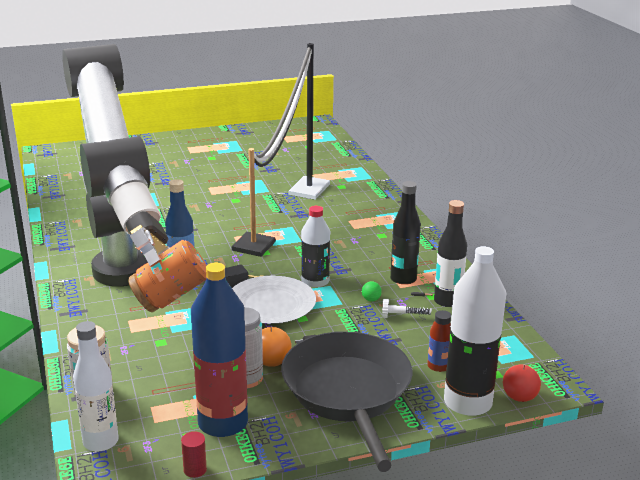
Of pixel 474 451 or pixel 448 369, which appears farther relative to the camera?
pixel 474 451

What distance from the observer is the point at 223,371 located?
1503mm

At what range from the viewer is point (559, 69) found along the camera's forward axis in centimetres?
537.6

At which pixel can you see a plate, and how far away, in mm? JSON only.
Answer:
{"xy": [276, 297], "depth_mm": 1960}

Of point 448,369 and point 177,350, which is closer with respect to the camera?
point 448,369

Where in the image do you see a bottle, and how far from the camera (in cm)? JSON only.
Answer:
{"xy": [315, 249], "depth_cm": 196.2}

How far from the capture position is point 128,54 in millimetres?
5538

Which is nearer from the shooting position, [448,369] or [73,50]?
[448,369]

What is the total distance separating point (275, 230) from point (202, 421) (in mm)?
758

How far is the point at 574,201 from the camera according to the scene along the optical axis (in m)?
3.796

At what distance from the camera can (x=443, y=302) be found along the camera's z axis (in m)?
1.940

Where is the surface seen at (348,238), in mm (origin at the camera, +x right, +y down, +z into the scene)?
(69, -4, 2210)

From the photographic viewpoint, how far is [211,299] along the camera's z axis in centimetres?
145.7

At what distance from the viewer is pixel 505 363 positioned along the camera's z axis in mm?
1765

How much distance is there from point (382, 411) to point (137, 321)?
22.41 inches

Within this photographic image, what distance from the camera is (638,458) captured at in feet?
7.926

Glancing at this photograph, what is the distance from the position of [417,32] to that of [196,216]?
408.1cm

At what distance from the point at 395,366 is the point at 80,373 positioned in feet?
1.919

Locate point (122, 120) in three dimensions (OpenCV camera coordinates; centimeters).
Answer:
(-38.2, -23.1, 176.5)
